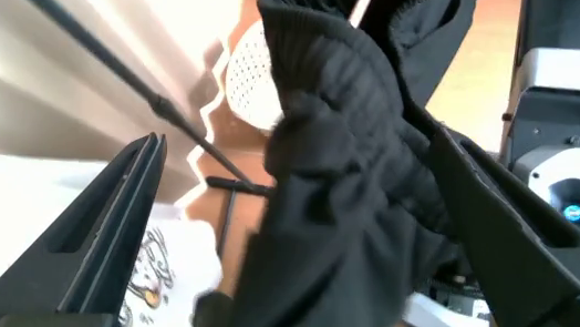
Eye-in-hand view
What is the depth value of the spot at pixel (235, 192)?
A. 2523 mm
B. 1402 mm
-> B
Find the distance between the spot at pixel (76, 169) and the camera.
A. 2962 mm
B. 1756 mm
C. 617 mm
D. 1041 mm
-> C
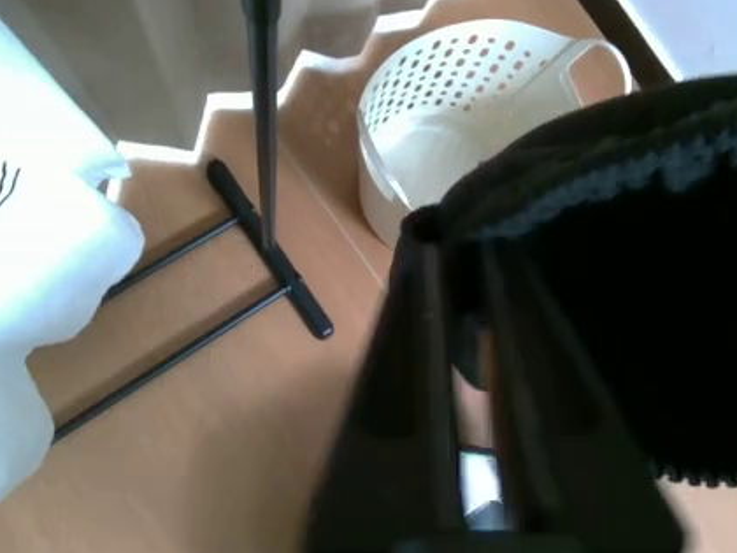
What is the depth value of the spot at pixel (355, 297)?
A. 401 mm
B. 825 mm
C. 1182 mm
D. 575 mm
-> C
Find the distance between the spot at pixel (151, 169) and the camera.
A. 213 mm
B. 1141 mm
C. 372 mm
D. 652 mm
-> B
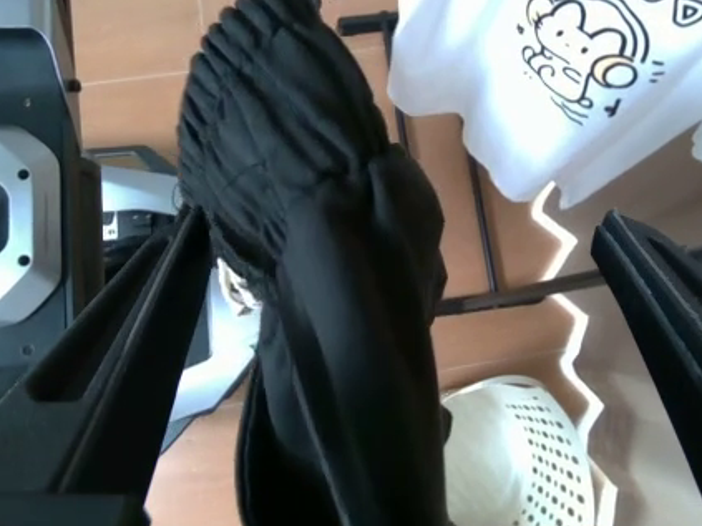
What is the depth value of the spot at pixel (98, 48)?
A. 381 mm
B. 1297 mm
C. 703 mm
-> B
Find the distance between the spot at pixel (442, 170) and the camera.
A. 618 mm
B. 1302 mm
-> B
